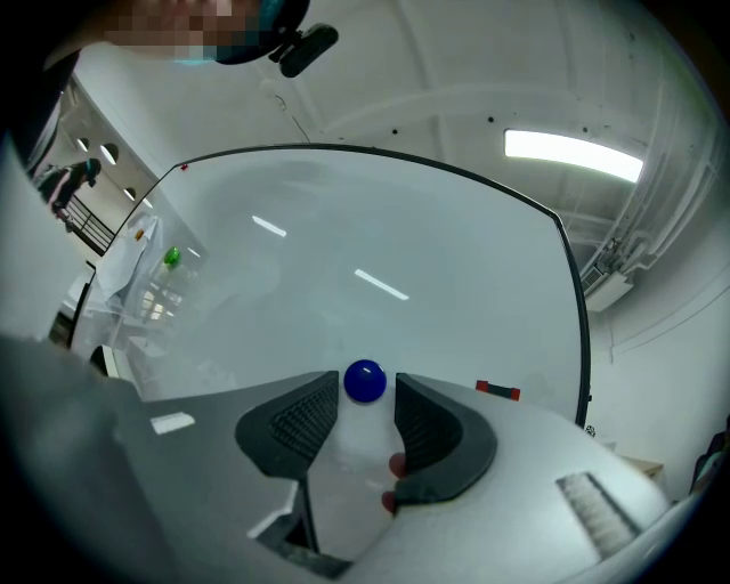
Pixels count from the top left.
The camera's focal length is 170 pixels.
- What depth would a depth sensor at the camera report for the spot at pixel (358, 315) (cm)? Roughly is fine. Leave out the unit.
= 14
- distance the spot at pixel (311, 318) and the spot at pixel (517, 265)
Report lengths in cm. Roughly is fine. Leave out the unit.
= 22
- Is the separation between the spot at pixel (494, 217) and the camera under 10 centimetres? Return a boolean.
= False
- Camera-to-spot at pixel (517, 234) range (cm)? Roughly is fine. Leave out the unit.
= 17
